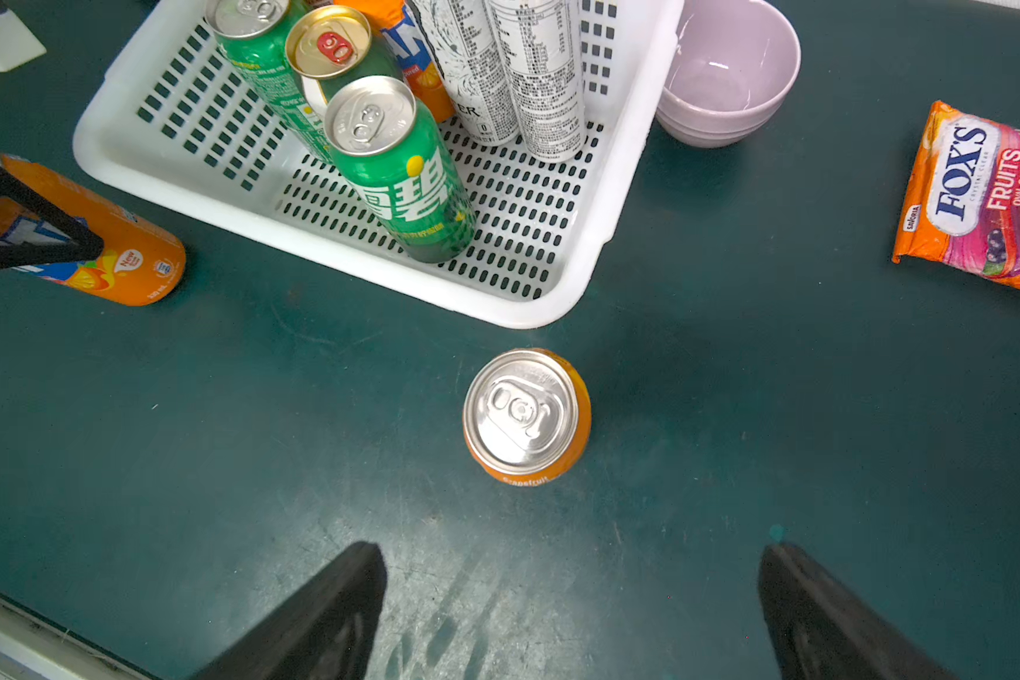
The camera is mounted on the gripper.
Please work out how wide the green can at pixel x=390, y=152 is.
Options: 21 centimetres | 6 centimetres | 3 centimetres | 11 centimetres
=> 6 centimetres
What distance is the white basket from the camera at?
Options: 21 centimetres | 41 centimetres | 30 centimetres | 58 centimetres
=> 30 centimetres
how far away is the white basket at pixel x=179, y=135 from the slim silver-white can at pixel x=452, y=23
Options: 119 centimetres | 40 centimetres | 69 centimetres | 23 centimetres
=> 23 centimetres
